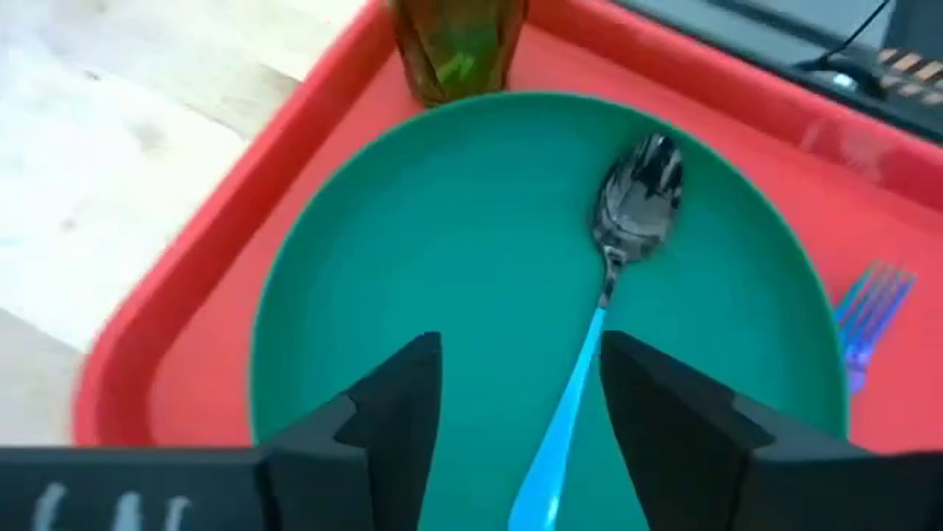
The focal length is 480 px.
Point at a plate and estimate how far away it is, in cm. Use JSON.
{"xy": [439, 241], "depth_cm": 25.2}
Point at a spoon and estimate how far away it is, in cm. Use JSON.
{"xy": [640, 192], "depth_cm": 24.0}
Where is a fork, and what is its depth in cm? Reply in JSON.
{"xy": [870, 304], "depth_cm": 24.8}
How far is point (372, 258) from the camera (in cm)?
24.5
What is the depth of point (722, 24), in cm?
30.0
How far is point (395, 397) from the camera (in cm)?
7.1
